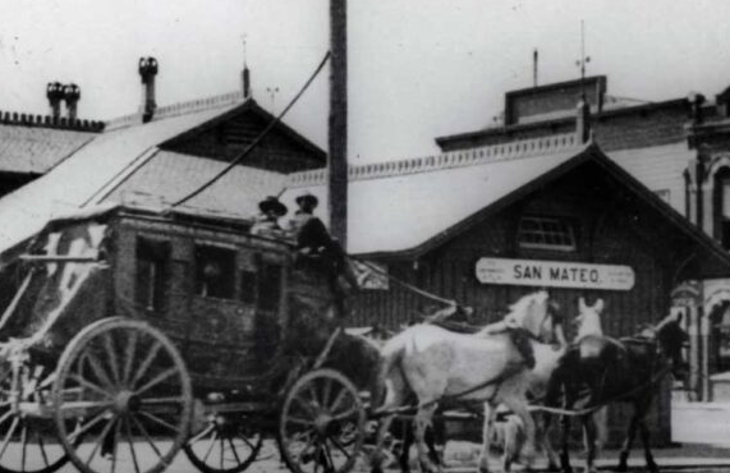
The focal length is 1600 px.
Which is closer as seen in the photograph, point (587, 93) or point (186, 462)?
point (186, 462)

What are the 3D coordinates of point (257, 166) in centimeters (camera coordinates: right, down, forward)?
(-219, -142, 3272)

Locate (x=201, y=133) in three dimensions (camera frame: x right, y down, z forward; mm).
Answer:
(-3189, -2006, 31164)

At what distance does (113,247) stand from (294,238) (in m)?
2.13

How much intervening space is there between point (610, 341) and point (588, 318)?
1.90 feet

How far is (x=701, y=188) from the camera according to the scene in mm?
49117

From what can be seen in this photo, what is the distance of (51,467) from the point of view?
15.1 metres

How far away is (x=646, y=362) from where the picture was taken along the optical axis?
1928cm

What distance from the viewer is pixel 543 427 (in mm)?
18721

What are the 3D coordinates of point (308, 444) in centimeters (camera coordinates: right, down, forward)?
(-55, 202, 1562)

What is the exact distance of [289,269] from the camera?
1574cm

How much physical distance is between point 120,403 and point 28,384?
3.09 ft

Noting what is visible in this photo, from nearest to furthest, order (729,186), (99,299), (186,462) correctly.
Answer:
(99,299), (186,462), (729,186)

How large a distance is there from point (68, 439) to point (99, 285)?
148cm

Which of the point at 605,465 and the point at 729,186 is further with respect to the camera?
the point at 729,186

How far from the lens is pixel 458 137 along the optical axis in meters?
62.8

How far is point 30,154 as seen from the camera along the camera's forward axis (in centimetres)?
3123

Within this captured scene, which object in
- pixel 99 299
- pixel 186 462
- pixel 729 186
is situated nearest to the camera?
pixel 99 299

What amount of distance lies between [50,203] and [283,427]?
42.8ft

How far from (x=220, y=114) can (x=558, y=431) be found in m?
11.3

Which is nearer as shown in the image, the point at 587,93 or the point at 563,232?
the point at 563,232

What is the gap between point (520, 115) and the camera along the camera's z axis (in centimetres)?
5999

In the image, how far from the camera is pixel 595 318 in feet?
63.3
